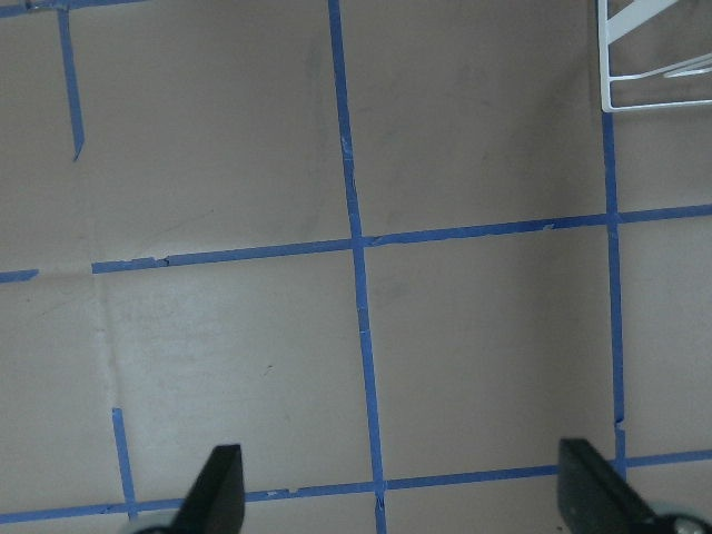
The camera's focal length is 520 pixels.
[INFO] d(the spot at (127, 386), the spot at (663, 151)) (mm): 547
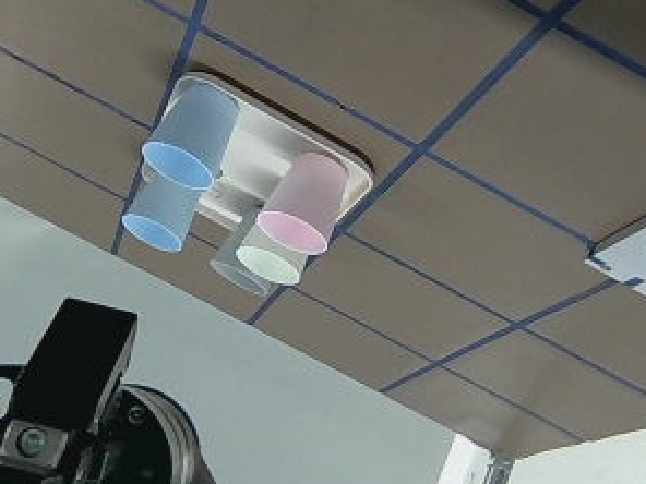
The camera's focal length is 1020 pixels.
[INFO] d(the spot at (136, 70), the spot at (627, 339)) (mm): 596
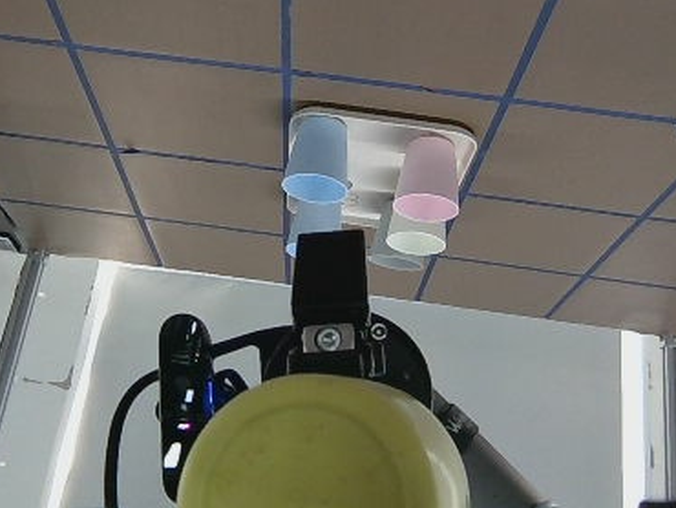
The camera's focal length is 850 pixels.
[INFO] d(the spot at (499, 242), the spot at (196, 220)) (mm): 468
